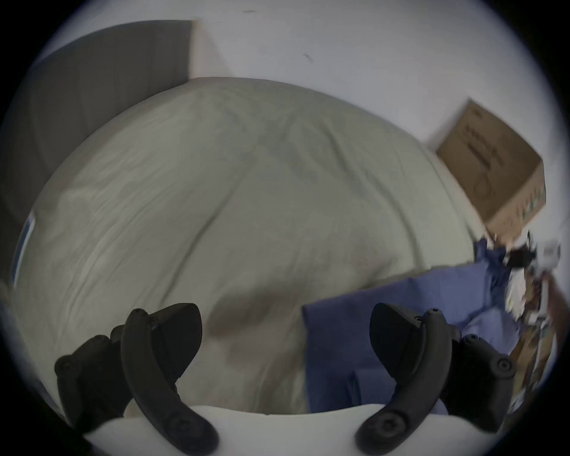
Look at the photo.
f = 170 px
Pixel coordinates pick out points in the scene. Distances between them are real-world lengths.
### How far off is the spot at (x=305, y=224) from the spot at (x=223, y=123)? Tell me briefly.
Straight line: 230 mm.

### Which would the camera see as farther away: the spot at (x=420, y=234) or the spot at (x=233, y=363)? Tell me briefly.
The spot at (x=420, y=234).

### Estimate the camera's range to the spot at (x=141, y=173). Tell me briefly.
Roughly 151 mm.

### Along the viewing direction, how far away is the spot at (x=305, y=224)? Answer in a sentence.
I'd estimate 156 mm.

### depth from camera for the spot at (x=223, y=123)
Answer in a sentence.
The spot at (x=223, y=123) sits about 239 mm away.

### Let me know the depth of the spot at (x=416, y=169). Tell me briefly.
Somewhere near 331 mm.

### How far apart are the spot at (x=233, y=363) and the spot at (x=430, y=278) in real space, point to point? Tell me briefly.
Around 220 mm, point to point.

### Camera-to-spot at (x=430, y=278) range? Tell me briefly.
148 mm from the camera.

